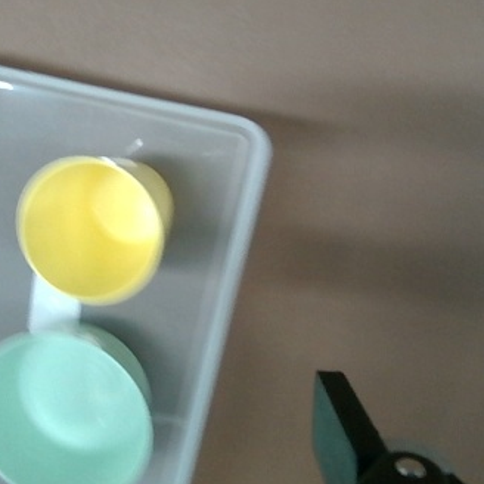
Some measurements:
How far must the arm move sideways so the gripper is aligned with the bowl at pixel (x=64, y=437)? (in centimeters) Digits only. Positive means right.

-7.6

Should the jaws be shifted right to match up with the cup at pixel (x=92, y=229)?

No.

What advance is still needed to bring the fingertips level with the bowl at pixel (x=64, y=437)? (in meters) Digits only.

0.237

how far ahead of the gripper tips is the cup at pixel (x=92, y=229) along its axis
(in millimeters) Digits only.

210

